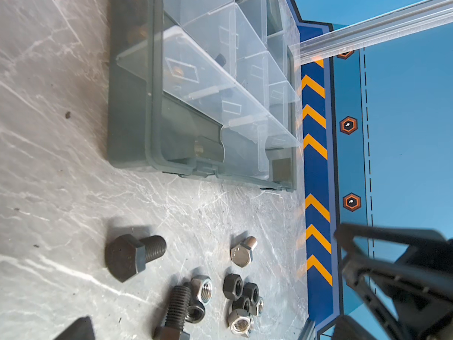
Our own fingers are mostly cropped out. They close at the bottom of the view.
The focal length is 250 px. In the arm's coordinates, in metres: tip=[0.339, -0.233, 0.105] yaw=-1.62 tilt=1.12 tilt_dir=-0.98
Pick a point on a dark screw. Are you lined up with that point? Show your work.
Dark screw: at (127, 253)
Spot straight below the gripper: (72, 295)
Gap right in the image: about 0.020 m
Gap up in the image: about 0.020 m
Image right, in the arm's axes = (cos(yaw), sin(yaw)) = (cos(-1.62), sin(-1.62)) = (-0.049, -0.999)
Image up, in the arm's axes = (-sin(yaw), cos(yaw)) = (0.999, -0.049)
Move = gap right * image right + gap up * image up = 0.020 * (-0.049, -0.999) + 0.020 * (0.999, -0.049) = (0.019, -0.021) m
Goal = tip + move = (0.339, -0.233) + (0.019, -0.021) = (0.358, -0.254) m
Length of the move = sqrt(0.019^2 + (-0.021)^2) = 0.028 m
Lined up (within 0.02 m)? 0.028 >= 0.02, so no
